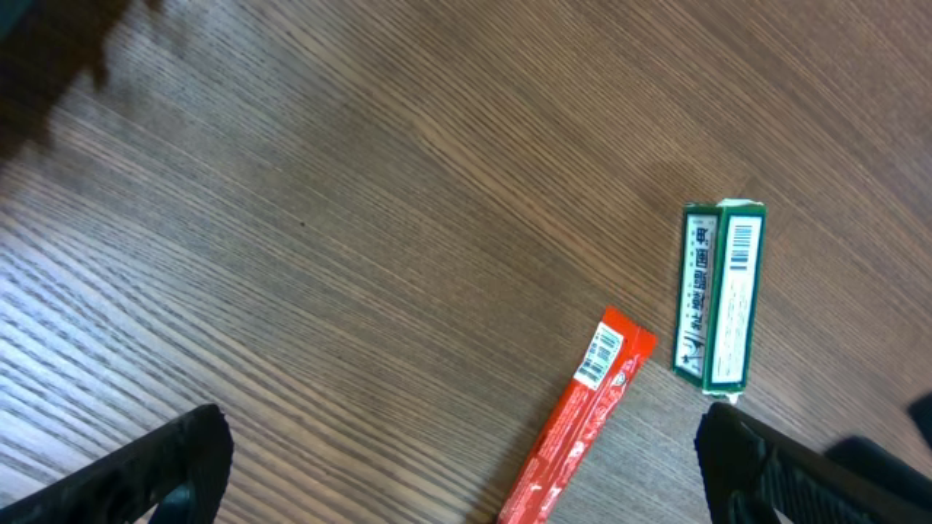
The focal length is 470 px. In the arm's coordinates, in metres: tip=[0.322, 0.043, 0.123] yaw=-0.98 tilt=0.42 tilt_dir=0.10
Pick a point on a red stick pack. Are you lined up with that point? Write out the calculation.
Red stick pack: at (622, 342)
Going straight down, the gripper lands at: (407, 307)
Offset right in the image ≈ 0.114 m
Offset up in the image ≈ -0.021 m
Image right, in the arm's axes = (cos(yaw), sin(yaw)) = (cos(-0.98), sin(-0.98)) = (0.557, -0.830)
Image up, in the arm's axes = (-sin(yaw), cos(yaw)) = (0.830, 0.557)
Move = offset right × image right + offset up × image up = 0.114 × (0.557, -0.830) + (-0.021) × (0.830, 0.557) = (0.046, -0.106) m
Goal = tip + move = (0.322, 0.043) + (0.046, -0.106) = (0.368, -0.063) m
Distance to move = √(0.046² + (-0.106)²) = 0.116 m
Lined up (within 0.02 m)? 0.116 ≥ 0.02, so no
